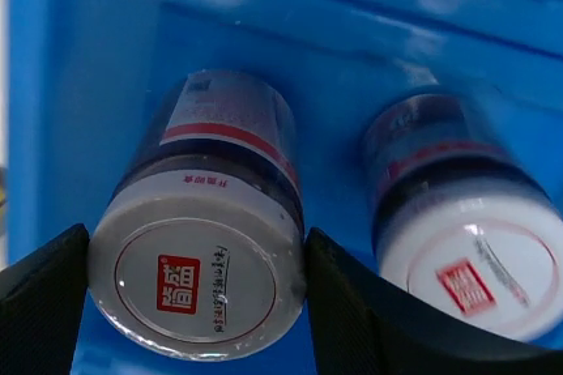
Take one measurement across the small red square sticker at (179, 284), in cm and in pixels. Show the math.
Real size ≈ 1.1 cm
Endpoints: (157, 283), (197, 285)
Size in pixels = √((197 − 157)² + (285 − 283)²) = 40 px
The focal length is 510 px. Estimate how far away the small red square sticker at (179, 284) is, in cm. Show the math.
Distance from the camera = focal length × real size ÷ size in pixels = 510 × 1.1 ÷ 40 = 14.0 cm
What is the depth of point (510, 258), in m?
0.154
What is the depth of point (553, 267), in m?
0.154
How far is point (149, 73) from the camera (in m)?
0.247
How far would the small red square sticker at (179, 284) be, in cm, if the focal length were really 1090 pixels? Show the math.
Distance from the camera = focal length × real size ÷ size in pixels = 1090 × 1.1 ÷ 40 = 30.0 cm
